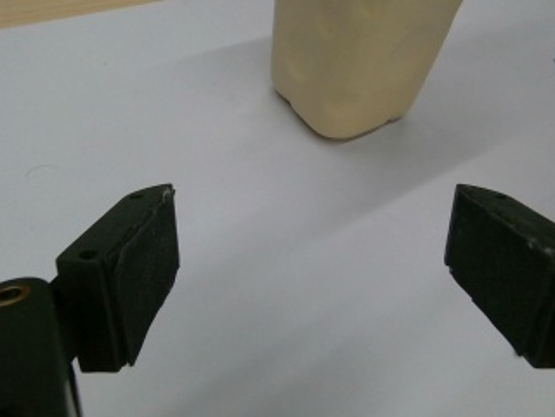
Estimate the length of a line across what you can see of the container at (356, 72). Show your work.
Physical span ~ 10.0 cm
Edge pixels: (271, 70), (429, 70)
Apparent span = 429 - 271 = 158 px
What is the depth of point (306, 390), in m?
0.160
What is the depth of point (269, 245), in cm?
19.8
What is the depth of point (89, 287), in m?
0.068
